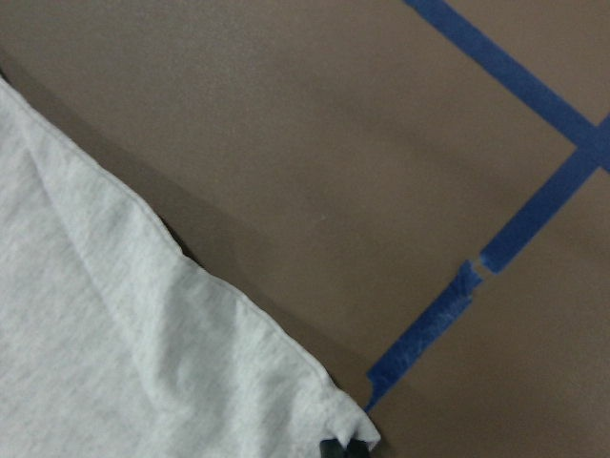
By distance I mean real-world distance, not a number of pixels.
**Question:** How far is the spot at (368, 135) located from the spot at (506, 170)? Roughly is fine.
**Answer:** Around 2 inches.

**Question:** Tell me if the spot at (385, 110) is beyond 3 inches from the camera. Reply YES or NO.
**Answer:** YES.

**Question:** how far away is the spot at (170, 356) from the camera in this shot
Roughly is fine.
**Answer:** Around 6 inches.

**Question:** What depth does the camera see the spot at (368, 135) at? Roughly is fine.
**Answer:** Around 7 inches.

